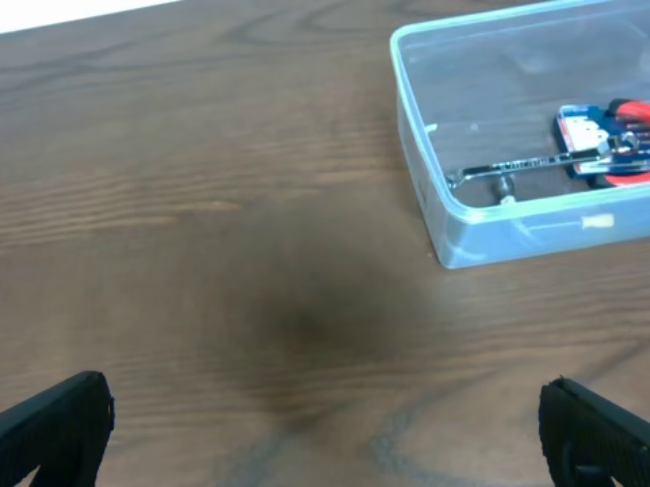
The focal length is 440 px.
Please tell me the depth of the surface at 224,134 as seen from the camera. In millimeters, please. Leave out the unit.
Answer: 444
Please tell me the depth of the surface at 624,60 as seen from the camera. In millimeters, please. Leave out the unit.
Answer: 404
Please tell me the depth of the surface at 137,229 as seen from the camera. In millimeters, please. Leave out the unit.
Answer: 395
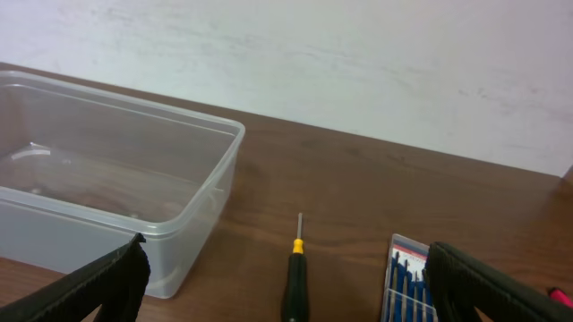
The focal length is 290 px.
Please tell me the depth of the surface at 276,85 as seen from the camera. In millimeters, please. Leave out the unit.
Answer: 555
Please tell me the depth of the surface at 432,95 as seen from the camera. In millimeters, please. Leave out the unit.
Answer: 527
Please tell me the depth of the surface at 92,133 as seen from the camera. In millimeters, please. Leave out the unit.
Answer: 351
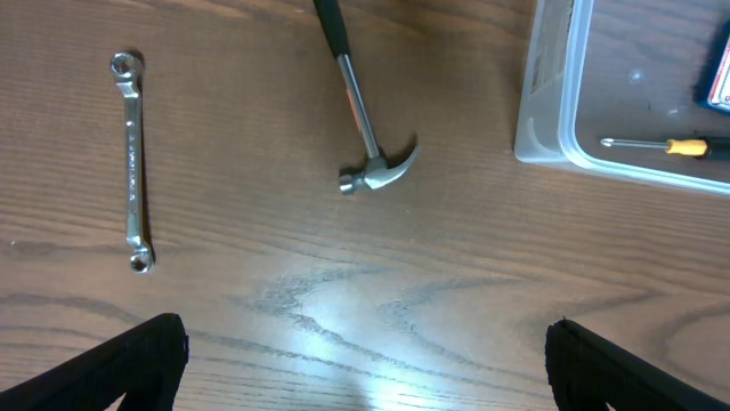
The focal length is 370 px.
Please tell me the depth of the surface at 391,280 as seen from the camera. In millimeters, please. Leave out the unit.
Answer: 289
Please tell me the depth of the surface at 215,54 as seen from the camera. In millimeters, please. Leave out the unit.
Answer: 284
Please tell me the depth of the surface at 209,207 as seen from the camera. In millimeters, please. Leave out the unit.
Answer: 287
